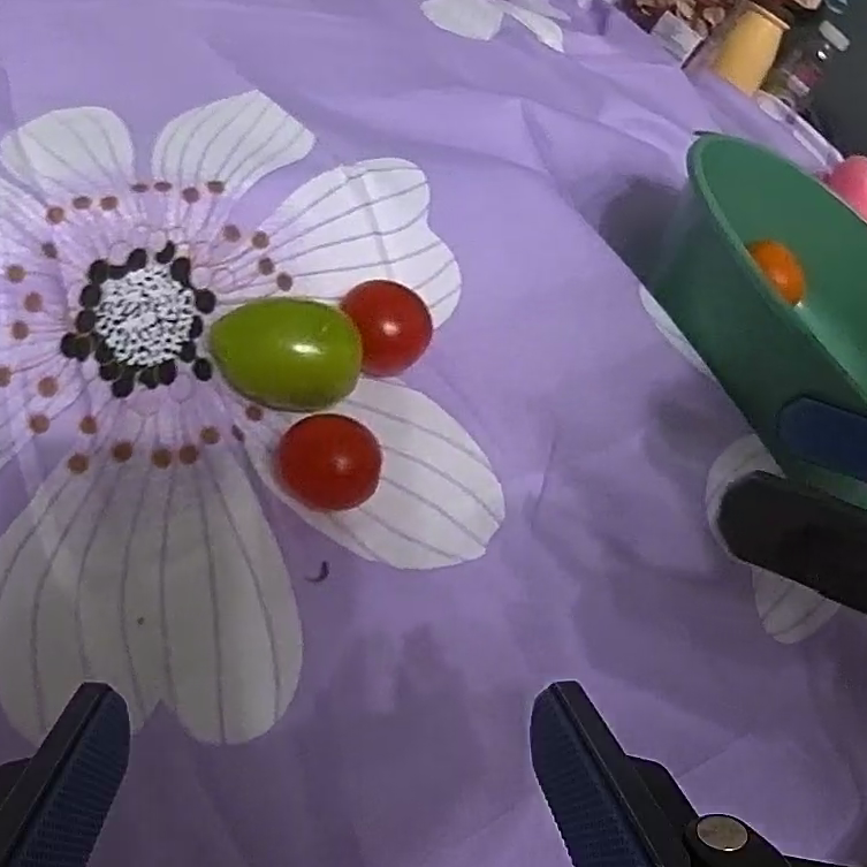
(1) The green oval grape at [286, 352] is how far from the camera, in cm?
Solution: Looks like 20.2 cm.
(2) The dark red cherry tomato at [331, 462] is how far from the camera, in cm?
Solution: Looks like 19.3 cm.
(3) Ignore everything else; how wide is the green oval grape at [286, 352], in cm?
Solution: I'd estimate 4.4 cm.
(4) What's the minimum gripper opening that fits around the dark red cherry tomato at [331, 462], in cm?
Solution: roughly 2.9 cm
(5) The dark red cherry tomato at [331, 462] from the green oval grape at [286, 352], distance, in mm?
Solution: Roughly 36 mm in a straight line.
